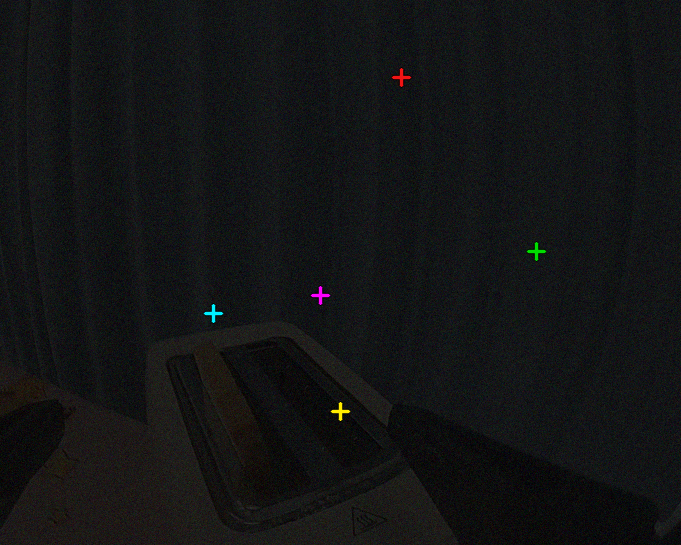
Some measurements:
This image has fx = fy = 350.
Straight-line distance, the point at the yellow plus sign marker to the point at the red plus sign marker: 67.6 cm.
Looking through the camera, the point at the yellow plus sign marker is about 19.8 cm away.
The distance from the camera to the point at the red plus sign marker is 66.5 cm.
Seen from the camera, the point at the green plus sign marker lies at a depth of 74.1 cm.
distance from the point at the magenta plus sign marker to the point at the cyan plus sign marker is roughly 27.5 cm
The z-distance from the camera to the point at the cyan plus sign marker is 84.4 cm.
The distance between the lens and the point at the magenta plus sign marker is 83.2 cm.
